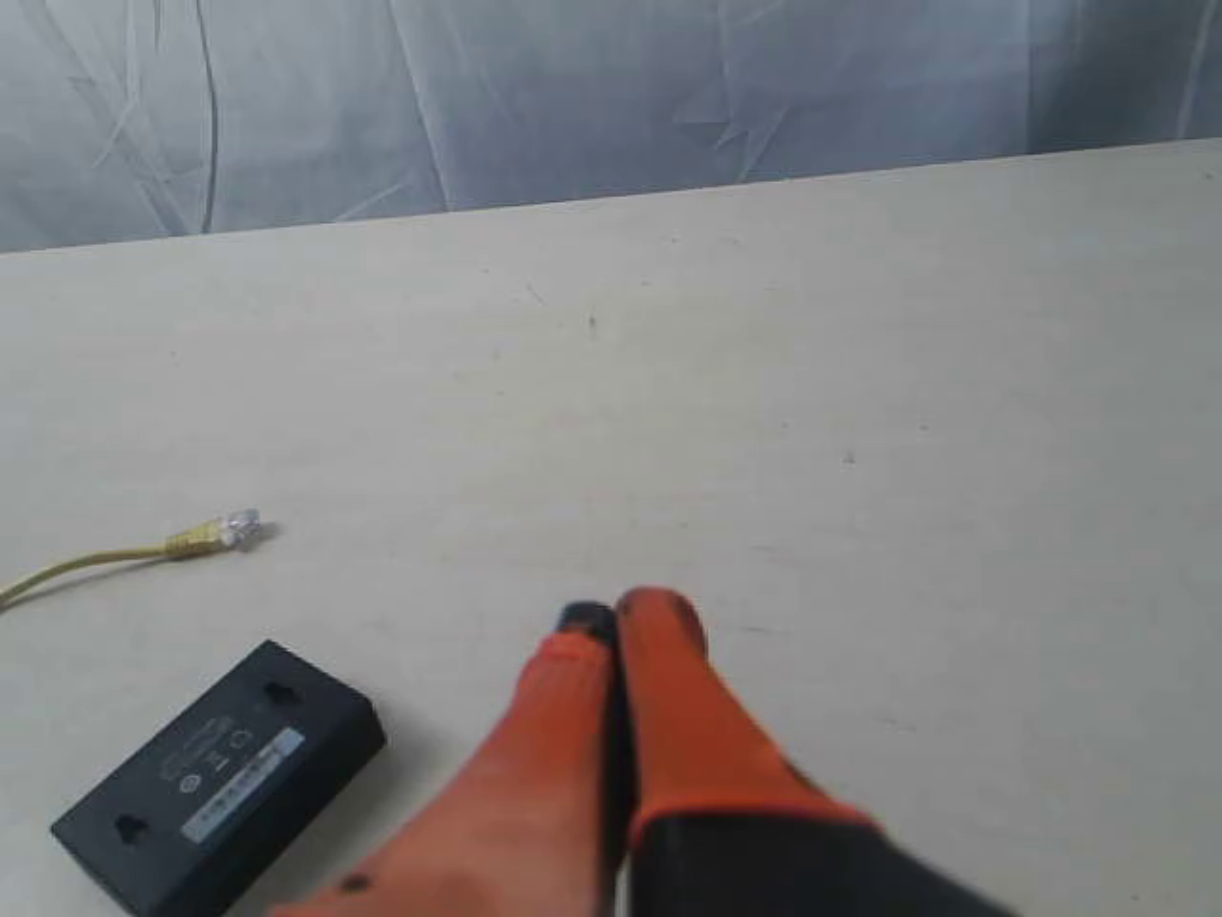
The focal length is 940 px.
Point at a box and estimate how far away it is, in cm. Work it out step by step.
Pixel: (212, 772)
Edges: (167, 725), (287, 846)
Size in the image = √((287 - 167)² + (846 - 725)²) = 170 px
Actual size ≈ 5.5 cm
Depth = focal length × actual size / size in the image = 940 × 5.5 / 170 = 30.4 cm
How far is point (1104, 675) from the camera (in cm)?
31.5
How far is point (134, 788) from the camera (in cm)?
29.0
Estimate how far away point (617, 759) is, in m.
0.10
